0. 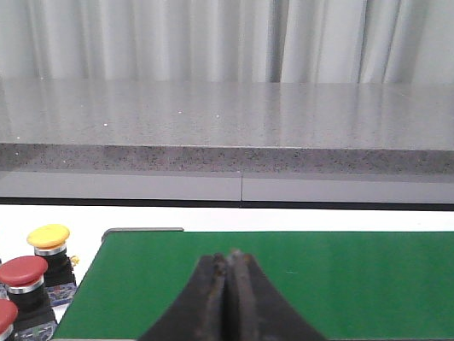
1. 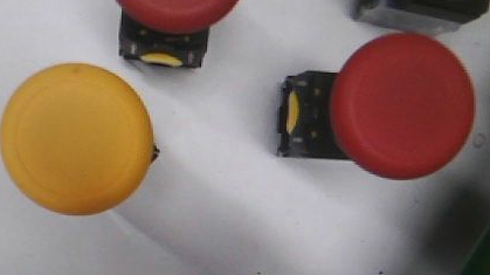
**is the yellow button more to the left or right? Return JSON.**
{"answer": "left"}

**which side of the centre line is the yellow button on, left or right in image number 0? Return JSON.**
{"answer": "left"}

